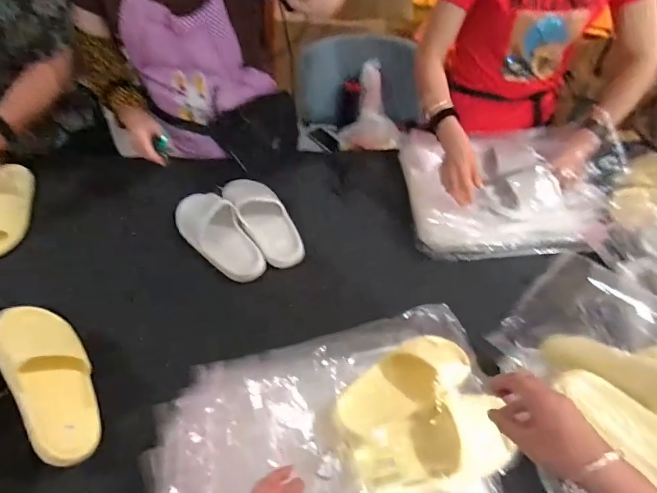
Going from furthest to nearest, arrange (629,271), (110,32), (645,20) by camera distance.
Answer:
(110,32) → (645,20) → (629,271)

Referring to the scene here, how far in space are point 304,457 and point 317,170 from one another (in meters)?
0.686

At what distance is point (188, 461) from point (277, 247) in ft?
1.384

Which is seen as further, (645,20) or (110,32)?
(110,32)

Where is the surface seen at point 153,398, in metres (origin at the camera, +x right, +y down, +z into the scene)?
(-0.373, 0.324, 0.856)

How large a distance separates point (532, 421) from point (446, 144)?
23.58 inches

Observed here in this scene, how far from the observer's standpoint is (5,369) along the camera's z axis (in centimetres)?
58.2

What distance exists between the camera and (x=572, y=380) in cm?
55.4

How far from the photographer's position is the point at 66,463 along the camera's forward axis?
1.816 feet

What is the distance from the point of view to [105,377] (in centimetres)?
85.5

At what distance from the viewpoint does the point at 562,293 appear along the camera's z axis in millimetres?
619

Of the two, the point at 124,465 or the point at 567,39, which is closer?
the point at 124,465

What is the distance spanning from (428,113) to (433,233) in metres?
0.259

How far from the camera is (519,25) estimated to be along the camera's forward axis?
33.08 inches

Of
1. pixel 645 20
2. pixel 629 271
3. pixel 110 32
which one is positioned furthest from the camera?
pixel 110 32

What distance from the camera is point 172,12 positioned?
764mm

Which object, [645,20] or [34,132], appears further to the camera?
[34,132]

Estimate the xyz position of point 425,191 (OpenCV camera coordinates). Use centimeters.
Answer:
(20.5, -11.6, 87.7)

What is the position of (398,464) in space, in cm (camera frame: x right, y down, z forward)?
(9.6, 30.0, 55.1)

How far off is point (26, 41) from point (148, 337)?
0.658 meters

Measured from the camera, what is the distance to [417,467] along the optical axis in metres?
0.554

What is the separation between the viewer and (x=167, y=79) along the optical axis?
0.873m

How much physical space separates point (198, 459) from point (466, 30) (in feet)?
3.171
